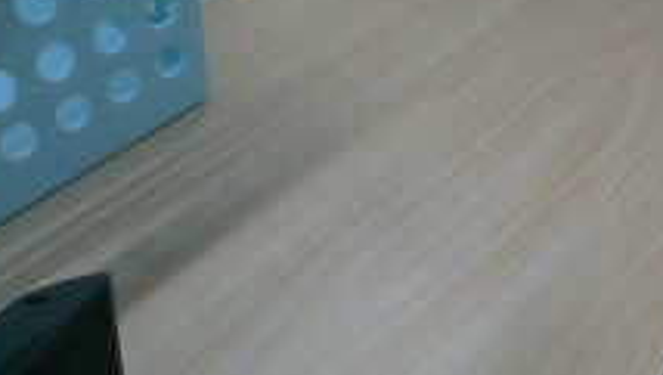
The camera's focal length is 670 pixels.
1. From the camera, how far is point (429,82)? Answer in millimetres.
219 mm
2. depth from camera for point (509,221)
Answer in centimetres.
17.8 cm
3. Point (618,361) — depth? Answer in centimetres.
14.9 cm
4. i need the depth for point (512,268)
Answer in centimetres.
16.8 cm
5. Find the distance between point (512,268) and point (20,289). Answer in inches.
4.7 in
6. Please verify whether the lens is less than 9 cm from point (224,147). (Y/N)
N
